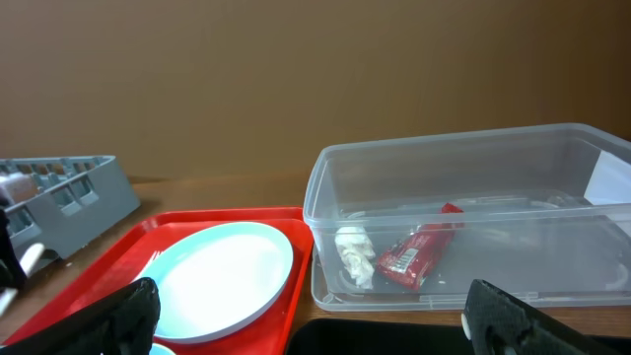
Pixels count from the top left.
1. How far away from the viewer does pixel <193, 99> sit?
Its depth is about 24.0 in.
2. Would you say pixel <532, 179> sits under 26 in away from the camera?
Yes
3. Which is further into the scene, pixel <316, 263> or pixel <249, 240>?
Pixel <249, 240> is more distant.
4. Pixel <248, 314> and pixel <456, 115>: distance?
It comes to 18.4 in.
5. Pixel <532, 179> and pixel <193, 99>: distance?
They're about 22.4 in apart.
